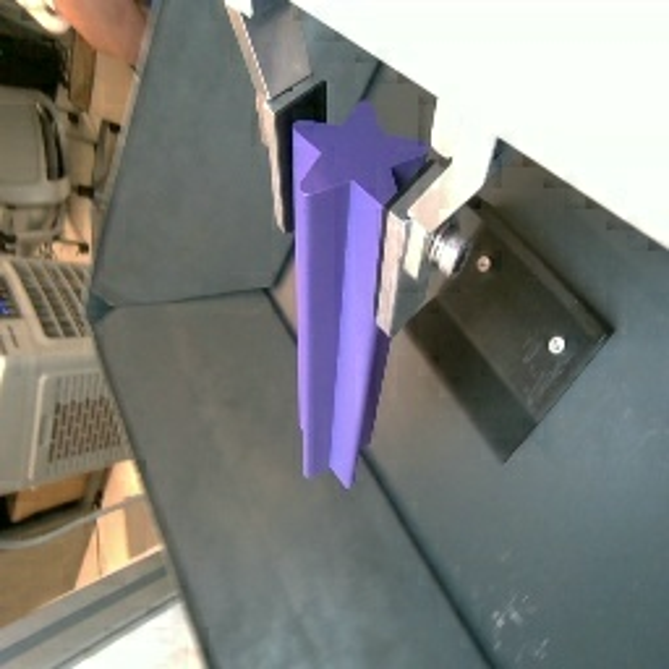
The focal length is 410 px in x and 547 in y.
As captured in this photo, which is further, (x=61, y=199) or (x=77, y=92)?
(x=77, y=92)

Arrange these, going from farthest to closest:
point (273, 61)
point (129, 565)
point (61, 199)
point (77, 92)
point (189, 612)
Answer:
point (77, 92) > point (61, 199) > point (129, 565) > point (189, 612) > point (273, 61)

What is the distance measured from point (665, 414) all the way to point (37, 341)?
1.220m

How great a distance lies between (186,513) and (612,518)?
382 millimetres

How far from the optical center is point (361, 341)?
15.3cm

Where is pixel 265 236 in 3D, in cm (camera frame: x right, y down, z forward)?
(-7.4, -8.8, 48.8)

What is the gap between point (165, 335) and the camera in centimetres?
51.0

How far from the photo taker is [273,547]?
0.404m

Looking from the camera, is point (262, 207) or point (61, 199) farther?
point (61, 199)

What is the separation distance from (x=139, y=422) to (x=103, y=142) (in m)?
2.040

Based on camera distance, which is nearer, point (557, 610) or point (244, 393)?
point (557, 610)

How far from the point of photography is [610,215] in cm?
29.9

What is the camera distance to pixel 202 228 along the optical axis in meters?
0.488

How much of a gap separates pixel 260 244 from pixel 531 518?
0.355 metres

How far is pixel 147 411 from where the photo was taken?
0.472 meters

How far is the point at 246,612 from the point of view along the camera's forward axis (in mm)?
384

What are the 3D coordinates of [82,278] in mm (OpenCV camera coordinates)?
(-780, -134, 1290)

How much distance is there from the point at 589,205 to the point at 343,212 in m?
0.272

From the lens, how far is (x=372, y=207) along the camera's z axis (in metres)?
0.115

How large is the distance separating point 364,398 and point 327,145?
82mm

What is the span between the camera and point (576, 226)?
1.025 feet

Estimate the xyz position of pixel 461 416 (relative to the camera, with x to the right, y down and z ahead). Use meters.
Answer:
(0.123, 0.057, 0.373)

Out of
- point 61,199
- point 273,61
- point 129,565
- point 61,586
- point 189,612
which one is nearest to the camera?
point 273,61
